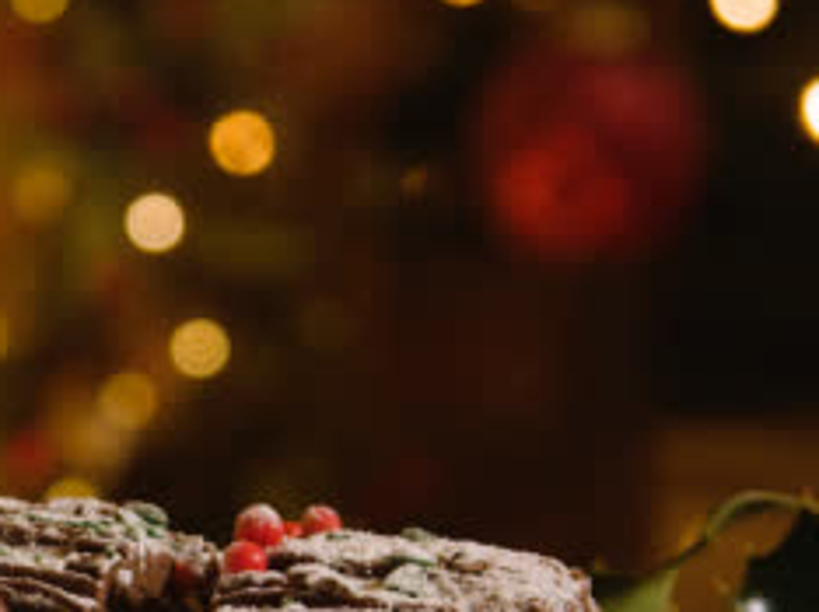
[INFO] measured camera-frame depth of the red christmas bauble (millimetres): 761
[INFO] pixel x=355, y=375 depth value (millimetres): 837
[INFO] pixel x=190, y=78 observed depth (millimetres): 796
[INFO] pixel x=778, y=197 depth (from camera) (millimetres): 765
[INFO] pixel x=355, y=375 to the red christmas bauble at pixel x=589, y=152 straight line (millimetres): 116
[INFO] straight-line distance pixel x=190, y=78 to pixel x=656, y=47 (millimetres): 141
